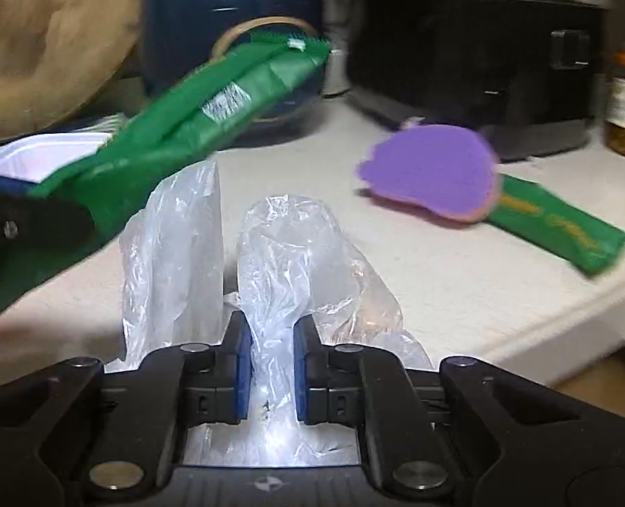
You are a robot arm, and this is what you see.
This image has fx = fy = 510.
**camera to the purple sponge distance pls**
The depth is 0.395 metres.

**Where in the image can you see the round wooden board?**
(6, 32)

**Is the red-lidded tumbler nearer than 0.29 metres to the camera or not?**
I can't answer that: there isn't a red-lidded tumbler in the photo.

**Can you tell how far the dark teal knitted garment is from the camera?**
This image doesn't seem to have a dark teal knitted garment in it.

